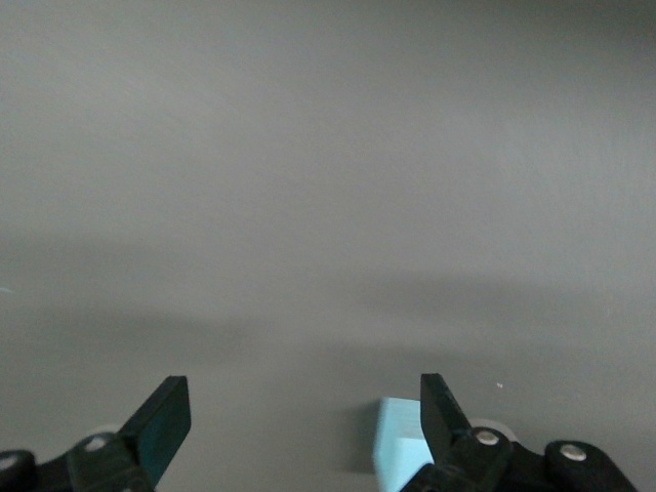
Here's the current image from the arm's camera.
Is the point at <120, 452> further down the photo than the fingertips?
yes
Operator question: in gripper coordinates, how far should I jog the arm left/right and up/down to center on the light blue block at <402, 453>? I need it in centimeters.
right by 6.2, down by 9.7
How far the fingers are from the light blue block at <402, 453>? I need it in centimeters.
16.4
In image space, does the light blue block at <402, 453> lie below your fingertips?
yes
